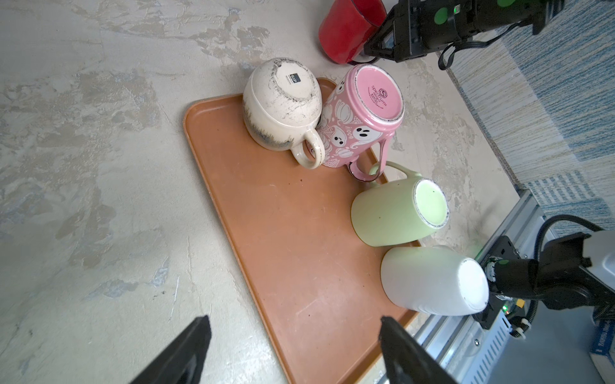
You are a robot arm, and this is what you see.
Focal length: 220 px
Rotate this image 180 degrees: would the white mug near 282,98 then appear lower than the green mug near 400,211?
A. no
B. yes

B

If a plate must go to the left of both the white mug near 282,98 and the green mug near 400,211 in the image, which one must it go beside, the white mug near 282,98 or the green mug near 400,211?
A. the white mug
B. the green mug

A

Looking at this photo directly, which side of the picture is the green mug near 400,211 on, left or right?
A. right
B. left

A

